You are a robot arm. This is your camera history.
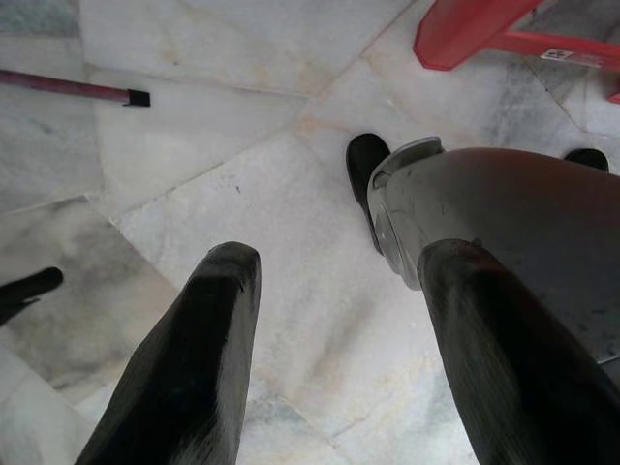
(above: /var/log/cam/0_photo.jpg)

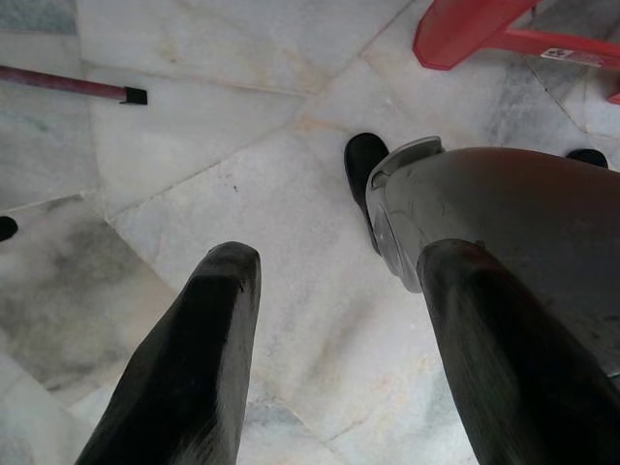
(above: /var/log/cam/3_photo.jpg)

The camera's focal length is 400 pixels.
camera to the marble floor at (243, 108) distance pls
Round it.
23 inches
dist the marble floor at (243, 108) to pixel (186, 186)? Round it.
6 inches
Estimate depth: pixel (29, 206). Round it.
25 inches
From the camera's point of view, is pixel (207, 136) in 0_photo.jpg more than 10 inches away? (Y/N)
Y
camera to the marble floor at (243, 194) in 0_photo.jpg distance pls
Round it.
24 inches
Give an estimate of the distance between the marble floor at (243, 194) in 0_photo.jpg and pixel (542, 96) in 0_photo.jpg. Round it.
19 inches
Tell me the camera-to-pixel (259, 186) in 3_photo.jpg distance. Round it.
24 inches
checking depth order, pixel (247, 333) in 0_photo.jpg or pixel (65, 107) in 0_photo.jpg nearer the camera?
pixel (247, 333) in 0_photo.jpg
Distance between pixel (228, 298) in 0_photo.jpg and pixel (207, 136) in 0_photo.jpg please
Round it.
23 inches
